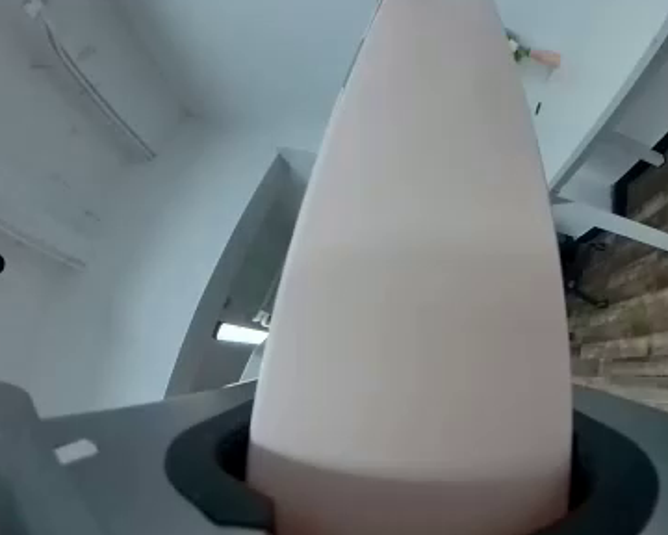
Which has the larger depth value, the spot at pixel 206,64 or the spot at pixel 642,112? Reply in plain English. The spot at pixel 206,64 is farther.
Which has the larger depth value, the spot at pixel 245,164 or the spot at pixel 472,404? Reply in plain English. The spot at pixel 245,164 is farther.
Which has the larger depth value, the spot at pixel 195,19 or the spot at pixel 490,214? Reply in plain English. The spot at pixel 195,19 is farther.
If you stretched a string from the spot at pixel 245,164 straight to the spot at pixel 472,404, how long would it be? Reply in plain English. About 79 in.
What's the camera's distance to the spot at pixel 622,140? Reply in plain English. Somewhere near 31 in.
Distance from the spot at pixel 642,112 to the spot at pixel 622,140? Reply in plain English. Estimated: 7 in.
need distance the spot at pixel 490,214 to the spot at pixel 195,19
Reply in plain English. ~72 in
